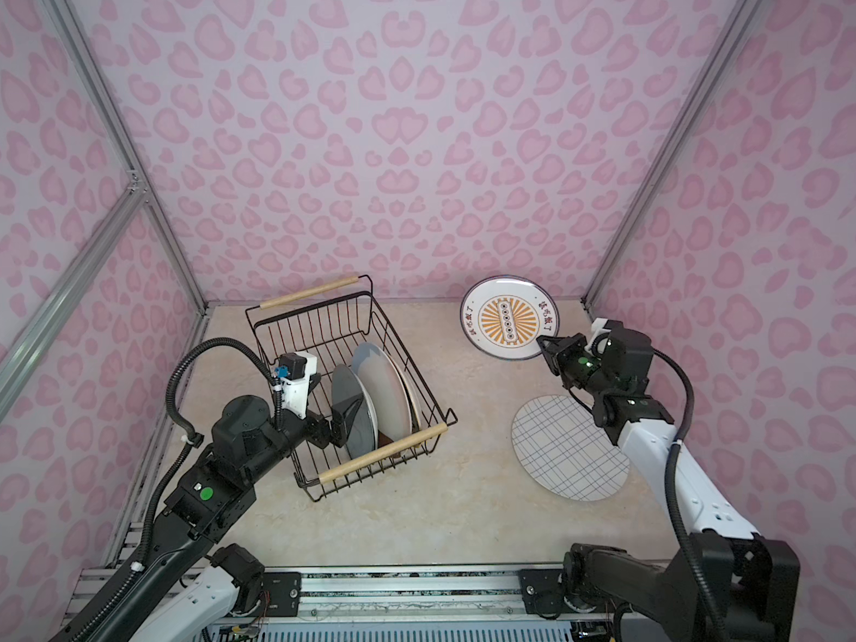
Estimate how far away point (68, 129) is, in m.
0.743
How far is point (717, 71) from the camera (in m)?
0.769
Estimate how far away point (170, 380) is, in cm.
44.6
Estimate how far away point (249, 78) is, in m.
0.816
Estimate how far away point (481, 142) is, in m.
0.913
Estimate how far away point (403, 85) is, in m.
0.830
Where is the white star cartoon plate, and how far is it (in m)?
(414, 412), 0.784 m
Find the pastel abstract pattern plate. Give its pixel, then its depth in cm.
(385, 381), 81.4 cm
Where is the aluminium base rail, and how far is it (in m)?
(432, 594), 0.756 m
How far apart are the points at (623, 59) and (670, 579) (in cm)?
88.7
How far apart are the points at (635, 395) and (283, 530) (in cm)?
68.9
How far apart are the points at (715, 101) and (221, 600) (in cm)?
126.1
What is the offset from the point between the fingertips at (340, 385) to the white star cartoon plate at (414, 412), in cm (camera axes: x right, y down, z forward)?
13.4, 6.4, 10.5
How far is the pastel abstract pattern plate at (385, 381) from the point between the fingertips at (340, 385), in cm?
15.7
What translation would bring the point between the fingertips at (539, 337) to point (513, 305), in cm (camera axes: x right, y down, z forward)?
-3.9, -6.9, 4.1
